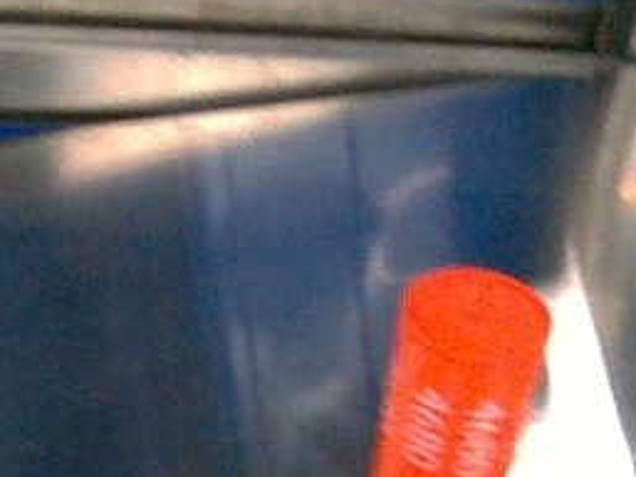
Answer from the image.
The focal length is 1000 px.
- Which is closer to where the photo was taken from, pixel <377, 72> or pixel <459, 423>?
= pixel <459, 423>
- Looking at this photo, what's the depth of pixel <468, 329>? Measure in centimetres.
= 31.7
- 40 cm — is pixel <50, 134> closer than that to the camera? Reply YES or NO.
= NO
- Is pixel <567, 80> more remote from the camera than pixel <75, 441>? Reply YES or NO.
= YES
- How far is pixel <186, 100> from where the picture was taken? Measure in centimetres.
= 61.9
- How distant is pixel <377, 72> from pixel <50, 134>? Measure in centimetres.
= 21.3
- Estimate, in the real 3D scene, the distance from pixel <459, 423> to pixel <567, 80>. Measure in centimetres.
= 41.3
